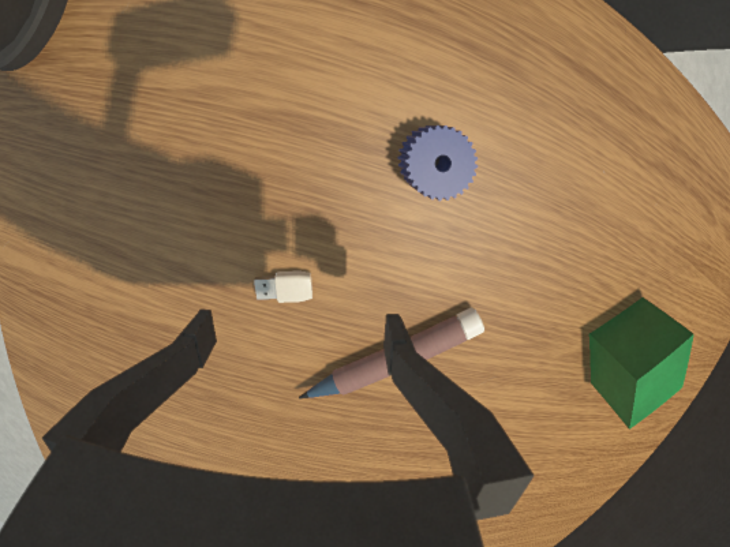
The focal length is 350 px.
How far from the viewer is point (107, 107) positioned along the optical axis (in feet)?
0.467

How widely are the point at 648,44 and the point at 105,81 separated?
0.345 m

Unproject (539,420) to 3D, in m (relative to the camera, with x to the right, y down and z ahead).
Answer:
(0.154, 0.130, 0.269)

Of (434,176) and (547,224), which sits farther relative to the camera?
(547,224)

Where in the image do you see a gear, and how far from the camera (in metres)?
[449,165], 0.160 metres

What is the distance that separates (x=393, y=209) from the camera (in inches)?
7.22

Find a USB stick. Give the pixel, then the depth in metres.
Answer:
[284,287], 0.184 metres

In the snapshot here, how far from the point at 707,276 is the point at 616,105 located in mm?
222

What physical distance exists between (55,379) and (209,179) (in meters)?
0.234

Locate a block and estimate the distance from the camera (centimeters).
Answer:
(639,360), 19.0 centimeters

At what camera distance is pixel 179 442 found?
241mm

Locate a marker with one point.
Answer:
(375, 362)

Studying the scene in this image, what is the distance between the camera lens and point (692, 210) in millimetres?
206

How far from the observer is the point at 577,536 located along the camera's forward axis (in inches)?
16.26

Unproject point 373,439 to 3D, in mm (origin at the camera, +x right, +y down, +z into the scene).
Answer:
(8, 128, 252)

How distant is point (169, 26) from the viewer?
0.131 metres

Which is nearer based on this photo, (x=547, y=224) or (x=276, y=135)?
(x=276, y=135)

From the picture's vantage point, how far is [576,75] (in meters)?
0.161

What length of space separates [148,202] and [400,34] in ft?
0.528

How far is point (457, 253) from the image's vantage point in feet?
0.646
